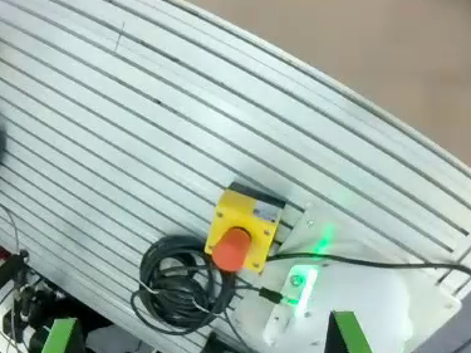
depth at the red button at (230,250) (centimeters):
50
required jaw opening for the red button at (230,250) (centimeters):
3
